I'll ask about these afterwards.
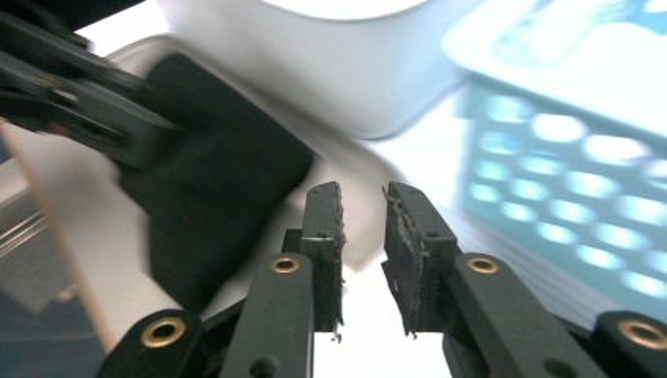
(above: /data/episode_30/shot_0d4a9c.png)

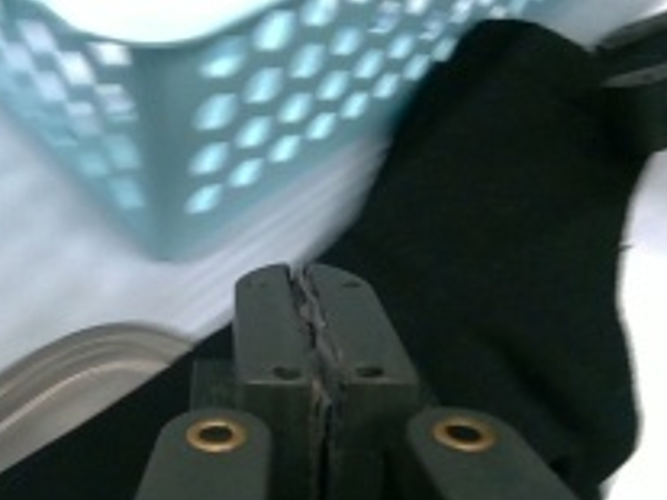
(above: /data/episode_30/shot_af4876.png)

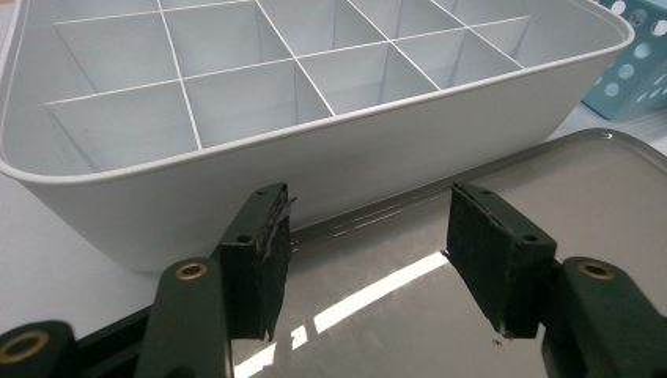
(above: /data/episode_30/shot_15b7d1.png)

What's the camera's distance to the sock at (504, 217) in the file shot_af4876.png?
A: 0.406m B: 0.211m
B
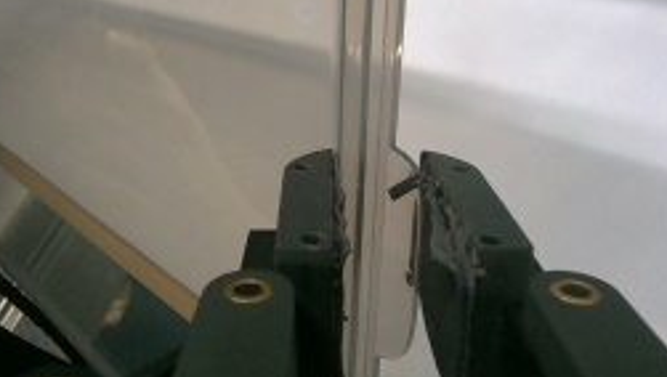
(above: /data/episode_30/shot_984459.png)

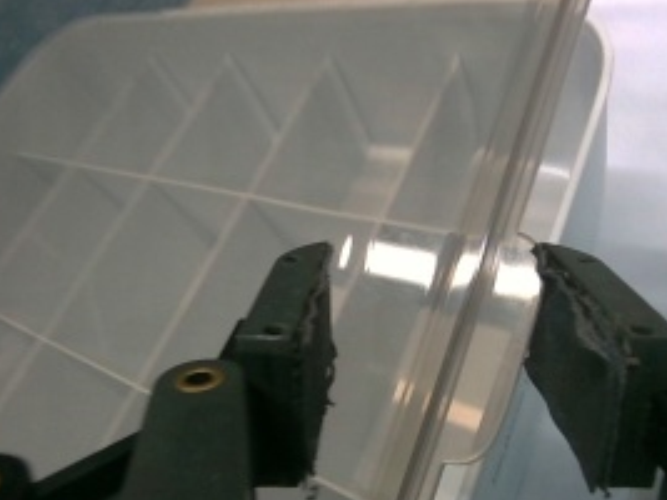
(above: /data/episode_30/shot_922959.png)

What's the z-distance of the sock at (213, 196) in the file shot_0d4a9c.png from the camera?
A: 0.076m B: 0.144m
B
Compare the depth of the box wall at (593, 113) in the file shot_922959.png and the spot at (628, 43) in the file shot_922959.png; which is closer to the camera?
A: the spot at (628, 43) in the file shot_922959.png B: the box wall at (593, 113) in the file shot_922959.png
B
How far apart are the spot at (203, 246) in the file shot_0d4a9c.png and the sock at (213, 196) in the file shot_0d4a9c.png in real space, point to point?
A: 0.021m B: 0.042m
A
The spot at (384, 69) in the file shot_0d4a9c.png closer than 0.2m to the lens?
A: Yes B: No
A
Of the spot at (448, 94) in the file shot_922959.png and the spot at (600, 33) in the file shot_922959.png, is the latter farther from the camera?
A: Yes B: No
B
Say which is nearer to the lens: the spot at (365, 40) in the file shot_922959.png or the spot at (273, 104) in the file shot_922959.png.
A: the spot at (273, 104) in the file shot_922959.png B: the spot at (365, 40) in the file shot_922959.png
B
